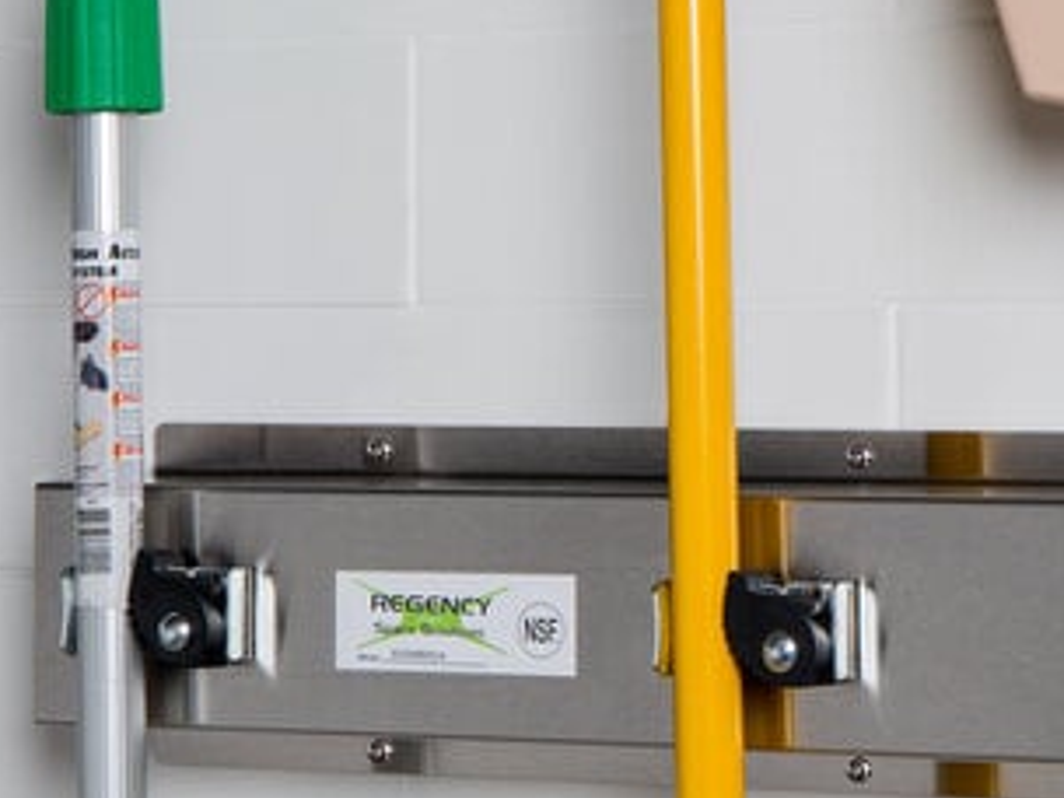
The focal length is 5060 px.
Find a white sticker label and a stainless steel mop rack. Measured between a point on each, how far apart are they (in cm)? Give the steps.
White sticker label: pixel (106, 393), depth ≈ 194.7 cm
Stainless steel mop rack: pixel (918, 579), depth ≈ 189.0 cm
Difference across the image ≈ 31.9 cm
Depth difference = 194.7 - 189.0 = 5.7 cm
Distance = sqrt(difference across the image^2 + depth difference^2) = sqrt(31.9^2 + 5.7^2) = 32.4 cm
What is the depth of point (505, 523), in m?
1.948
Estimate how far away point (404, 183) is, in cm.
199.9
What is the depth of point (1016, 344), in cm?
191.5
